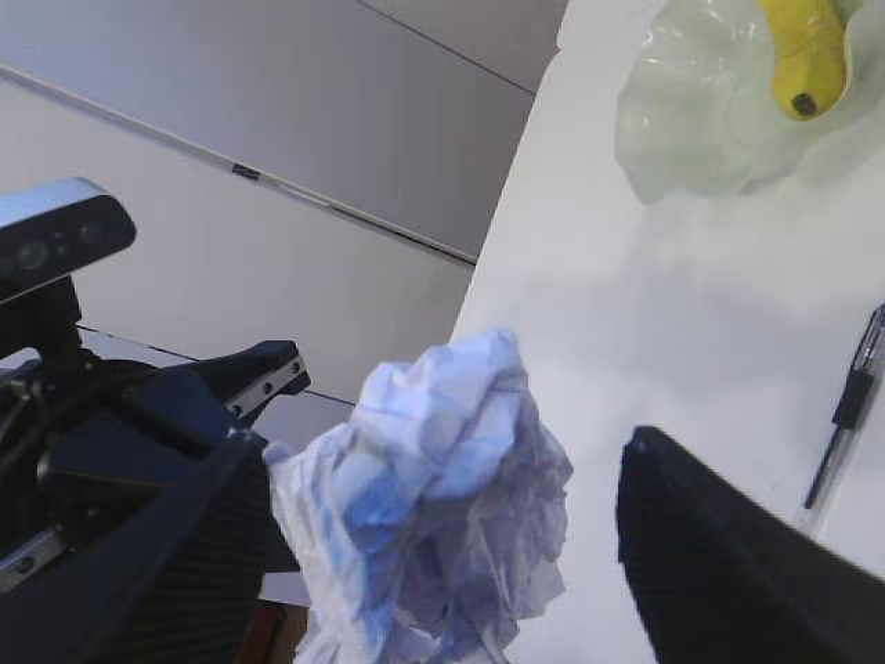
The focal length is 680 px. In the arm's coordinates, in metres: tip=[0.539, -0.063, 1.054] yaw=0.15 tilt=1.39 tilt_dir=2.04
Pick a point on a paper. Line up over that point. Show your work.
Paper: at (443, 484)
Spot straight below the gripper: (438, 451)
Error right in the picture ~ -0.001 m
Error up in the picture ~ -0.007 m
Picture right, in the arm's axes = (cos(yaw), sin(yaw)) = (cos(0.15), sin(0.15)) = (0.989, 0.149)
Picture up, in the arm's axes = (-sin(yaw), cos(yaw)) = (-0.149, 0.989)
Move = error right * picture right + error up * picture up = -0.001 * (0.989, 0.149) + (-0.007) * (-0.149, 0.989) = (0.000, -0.007) m
Goal = tip + move = (0.539, -0.063) + (0.000, -0.007) = (0.539, -0.070) m
Length of the move = sqrt(0.000**2 + (-0.007)**2) = 0.007 m
Lined up to begin with (within 0.02 m)? 0.007 < 0.02, so yes
